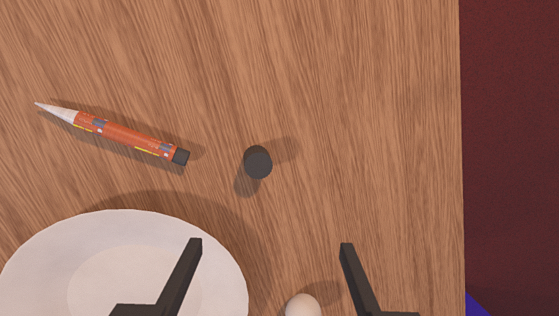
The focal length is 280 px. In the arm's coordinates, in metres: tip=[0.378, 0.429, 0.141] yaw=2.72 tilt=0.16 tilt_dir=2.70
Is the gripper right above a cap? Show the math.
Cap: at (257, 162)
Spot straight below the gripper: (252, 166)
Error right in the picture ≈ 0.005 m
Error up in the picture ≈ 0.004 m
Picture right, in the arm's axes = (cos(yaw), sin(yaw)) = (cos(2.72), sin(2.72)) = (-0.912, 0.409)
Picture up, in the arm's axes = (-sin(yaw), cos(yaw)) = (-0.409, -0.912)
Move = error right × picture right + error up × picture up = 0.005 × (-0.912, 0.409) + 0.004 × (-0.409, -0.912) = (-0.006, -0.002) m
New position = tip + move = (0.378, 0.429) + (-0.006, -0.002) = (0.372, 0.427) m
Length of the move = √((-0.006)² + (-0.002)²) = 0.006 m
Lined up (within 0.02 m)? 0.006 < 0.02, so yes
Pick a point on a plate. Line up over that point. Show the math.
Plate: at (117, 268)
Spot straight below the gripper: (252, 166)
Error right in the picture ≈ -0.131 m
Error up in the picture ≈ -0.111 m
Picture right, in the arm's axes = (cos(yaw), sin(yaw)) = (cos(2.72), sin(2.72)) = (-0.912, 0.409)
Picture up, in the arm's axes = (-sin(yaw), cos(yaw)) = (-0.409, -0.912)
Move = error right × picture right + error up × picture up = -0.131 × (-0.912, 0.409) + (-0.111) × (-0.409, -0.912) = (0.165, 0.048) m
New position = tip + move = (0.378, 0.429) + (0.165, 0.048) = (0.543, 0.477) m
Length of the move = √(0.165² + 0.048²) = 0.172 m
Lined up to begin with (within 0.02 m)? 0.172 ≥ 0.02, so no
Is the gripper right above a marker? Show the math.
Marker: at (120, 134)
Spot straight below the gripper: (252, 166)
Error right in the picture ≈ -0.109 m
Error up in the picture ≈ 0.027 m
Picture right, in the arm's axes = (cos(yaw), sin(yaw)) = (cos(2.72), sin(2.72)) = (-0.912, 0.409)
Picture up, in the arm's axes = (-sin(yaw), cos(yaw)) = (-0.409, -0.912)
Move = error right × picture right + error up × picture up = -0.109 × (-0.912, 0.409) + 0.027 × (-0.409, -0.912) = (0.088, -0.069) m
New position = tip + move = (0.378, 0.429) + (0.088, -0.069) = (0.466, 0.360) m
Length of the move = √(0.088² + (-0.069)²) = 0.112 m
Lined up (within 0.02 m)? 0.112 ≥ 0.02, so no
